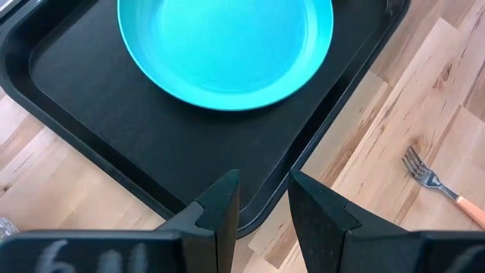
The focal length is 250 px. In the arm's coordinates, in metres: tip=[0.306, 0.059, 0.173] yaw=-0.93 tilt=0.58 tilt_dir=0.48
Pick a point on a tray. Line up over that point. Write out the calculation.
Tray: pixel (165, 144)
Going straight down, the gripper lands at: (237, 189)
Offset right in the image ~ -0.085 m
Offset up in the image ~ 0.051 m
Image right, in the arm's axes = (cos(yaw), sin(yaw)) = (cos(-0.93), sin(-0.93)) = (0.598, -0.802)
Image up, in the arm's axes = (-sin(yaw), cos(yaw)) = (0.802, 0.598)
Move = offset right * image right + offset up * image up = -0.085 * (0.598, -0.802) + 0.051 * (0.802, 0.598) = (-0.010, 0.099) m
Goal = tip + move = (0.306, 0.059) + (-0.010, 0.099) = (0.296, 0.158) m
Distance to move = sqrt((-0.010)**2 + 0.099**2) = 0.100 m
Lined up before the move (within 0.02 m)? 0.100 >= 0.02, so no
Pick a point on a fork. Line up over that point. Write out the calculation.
Fork: pixel (421, 173)
Going straight down, the gripper lands at: (237, 189)
Offset right in the image ~ 0.240 m
Offset up in the image ~ 0.019 m
Image right, in the arm's axes = (cos(yaw), sin(yaw)) = (cos(-0.93), sin(-0.93)) = (0.598, -0.802)
Image up, in the arm's axes = (-sin(yaw), cos(yaw)) = (0.802, 0.598)
Move = offset right * image right + offset up * image up = 0.240 * (0.598, -0.802) + 0.019 * (0.802, 0.598) = (0.159, -0.181) m
Goal = tip + move = (0.306, 0.059) + (0.159, -0.181) = (0.465, -0.122) m
Distance to move = sqrt(0.159**2 + (-0.181)**2) = 0.241 m
Lined up before the move (within 0.02 m)? 0.241 >= 0.02, so no
